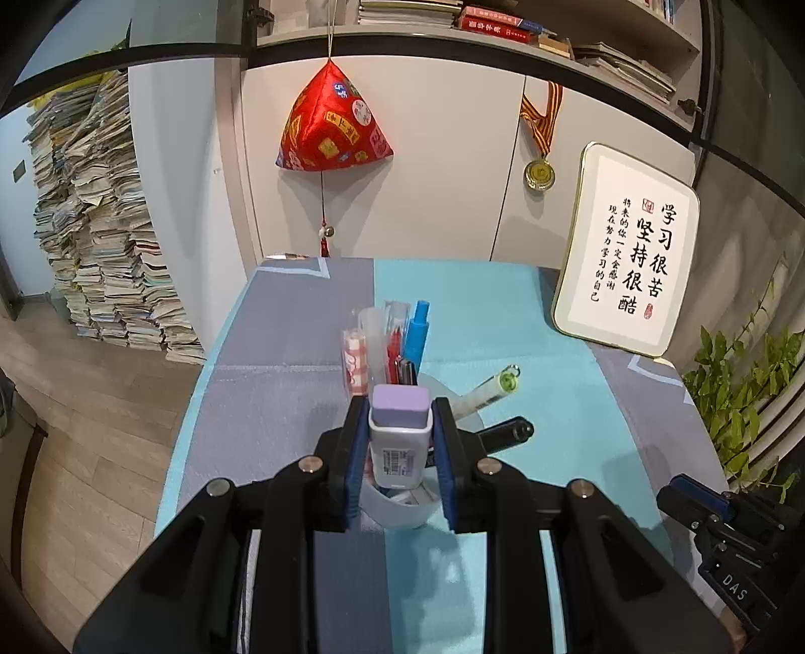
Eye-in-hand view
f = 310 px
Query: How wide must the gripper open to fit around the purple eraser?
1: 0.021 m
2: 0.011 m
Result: 1
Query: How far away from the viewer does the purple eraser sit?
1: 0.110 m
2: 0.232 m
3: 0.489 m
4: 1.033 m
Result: 1
